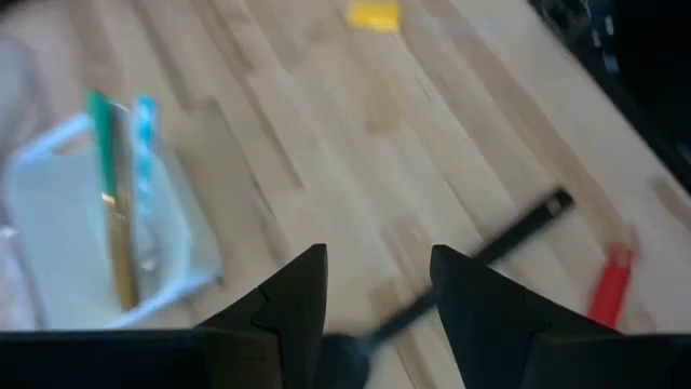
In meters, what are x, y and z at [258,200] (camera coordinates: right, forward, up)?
(-0.098, 0.383, -0.003)

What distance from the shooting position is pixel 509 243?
1.084ft

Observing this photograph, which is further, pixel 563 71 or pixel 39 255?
pixel 563 71

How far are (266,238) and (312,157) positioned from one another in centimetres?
10.1

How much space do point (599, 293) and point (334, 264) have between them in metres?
0.249

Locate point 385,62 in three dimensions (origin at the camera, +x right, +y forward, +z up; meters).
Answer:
(0.042, 0.395, 0.153)

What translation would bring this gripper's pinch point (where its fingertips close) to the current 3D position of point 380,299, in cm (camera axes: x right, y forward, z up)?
(2.2, 23.9, -8.3)

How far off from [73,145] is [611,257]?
0.546 metres

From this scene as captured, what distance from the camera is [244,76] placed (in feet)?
1.358

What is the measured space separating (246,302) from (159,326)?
0.372 meters

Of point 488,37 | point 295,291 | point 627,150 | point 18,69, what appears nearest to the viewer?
point 295,291

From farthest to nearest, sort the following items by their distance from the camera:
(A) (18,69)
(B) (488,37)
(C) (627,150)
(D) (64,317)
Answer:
(A) (18,69)
(B) (488,37)
(C) (627,150)
(D) (64,317)

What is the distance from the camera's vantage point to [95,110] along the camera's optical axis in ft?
1.069

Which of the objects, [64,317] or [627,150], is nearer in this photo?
[64,317]

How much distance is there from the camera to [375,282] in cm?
35.2

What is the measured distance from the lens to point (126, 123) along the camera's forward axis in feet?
1.103

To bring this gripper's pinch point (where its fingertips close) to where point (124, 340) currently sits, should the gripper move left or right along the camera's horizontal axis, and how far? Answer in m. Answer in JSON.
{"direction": "left", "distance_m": 0.033}

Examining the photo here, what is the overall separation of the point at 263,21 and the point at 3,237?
403 millimetres

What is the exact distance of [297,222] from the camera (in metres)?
0.373

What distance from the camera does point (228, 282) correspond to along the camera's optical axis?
1.216ft

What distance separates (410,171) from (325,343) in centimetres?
19.3

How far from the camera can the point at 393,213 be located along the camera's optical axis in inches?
14.26

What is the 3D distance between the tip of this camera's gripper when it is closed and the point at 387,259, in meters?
0.251

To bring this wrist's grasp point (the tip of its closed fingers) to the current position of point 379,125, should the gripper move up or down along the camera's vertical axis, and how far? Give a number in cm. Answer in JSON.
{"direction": "up", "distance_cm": 9.7}

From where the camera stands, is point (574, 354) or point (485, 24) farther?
point (485, 24)

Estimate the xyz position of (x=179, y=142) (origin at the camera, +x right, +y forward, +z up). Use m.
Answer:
(-0.198, 0.408, 0.065)

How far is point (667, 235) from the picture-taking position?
32.6 cm
